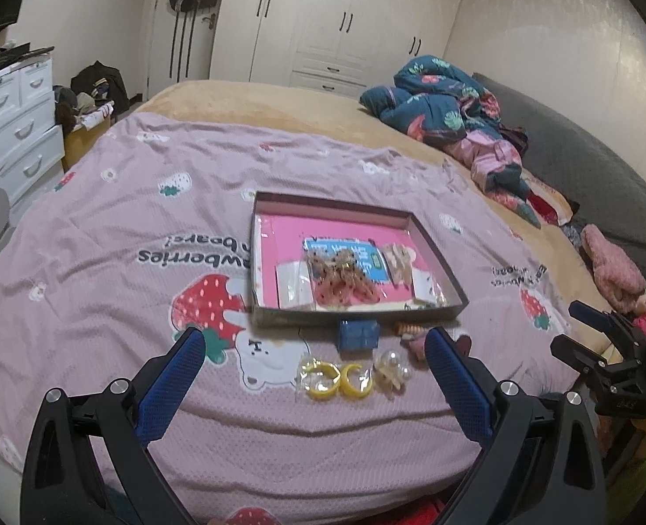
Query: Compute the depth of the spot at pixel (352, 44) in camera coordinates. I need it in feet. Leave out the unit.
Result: 6.6
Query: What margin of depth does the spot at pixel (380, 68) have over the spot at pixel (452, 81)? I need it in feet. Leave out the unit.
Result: 3.8
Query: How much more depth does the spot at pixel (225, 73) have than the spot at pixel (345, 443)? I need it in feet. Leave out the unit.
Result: 5.8
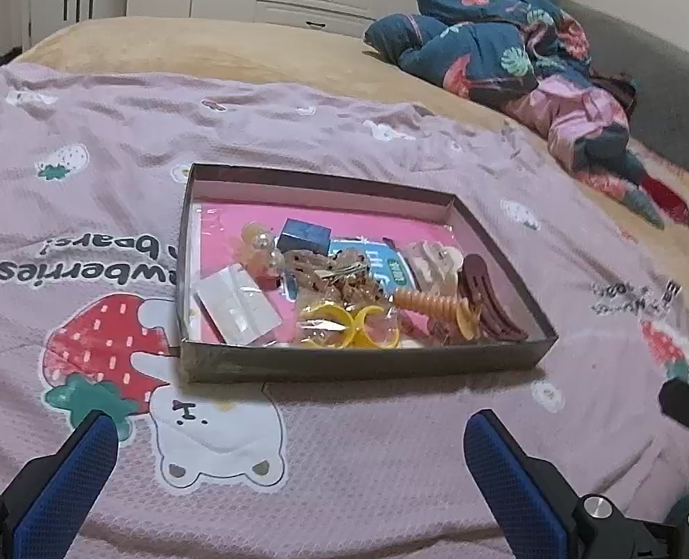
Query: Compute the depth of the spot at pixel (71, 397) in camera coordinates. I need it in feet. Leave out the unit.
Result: 0.7
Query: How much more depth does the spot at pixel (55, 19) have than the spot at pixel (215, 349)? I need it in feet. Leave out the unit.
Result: 6.3
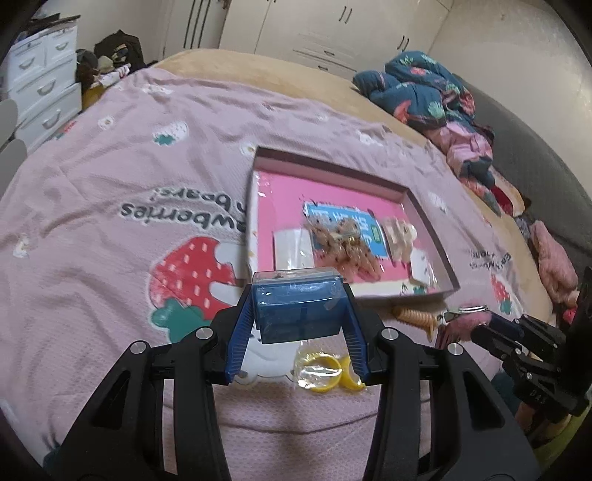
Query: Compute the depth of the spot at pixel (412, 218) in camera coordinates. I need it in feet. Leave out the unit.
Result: 1.3
